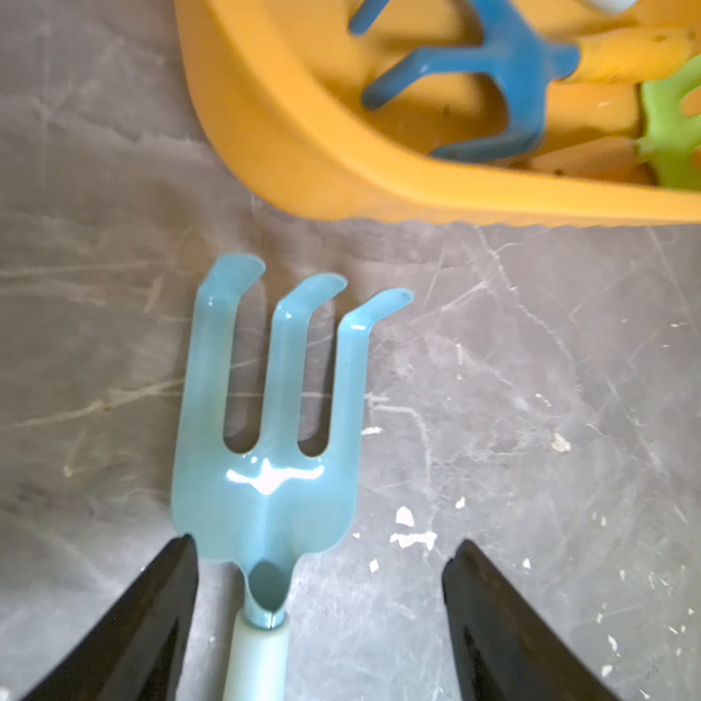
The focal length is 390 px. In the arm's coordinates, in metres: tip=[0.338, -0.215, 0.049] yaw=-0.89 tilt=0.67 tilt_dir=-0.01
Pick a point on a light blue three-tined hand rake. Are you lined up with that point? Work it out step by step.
Light blue three-tined hand rake: pixel (262, 505)
Where the gripper would land if lowered straight down: (261, 503)
Offset right in the image ≈ 0.001 m
Offset up in the image ≈ -0.001 m
Image right, in the arm's axes = (cos(yaw), sin(yaw)) = (cos(-0.89), sin(-0.89)) = (0.629, -0.777)
Image up, in the arm's axes = (-sin(yaw), cos(yaw)) = (0.777, 0.629)
Move = offset right · image right + offset up · image up = 0.001 · (0.629, -0.777) + (-0.001) · (0.777, 0.629) = (0.000, -0.001) m
New position = tip + move = (0.338, -0.215) + (0.000, -0.001) = (0.338, -0.216) m
Length of the move = √(0.000² + (-0.001)²) = 0.001 m
Lined up (within 0.02 m)? 0.001 < 0.02, so yes
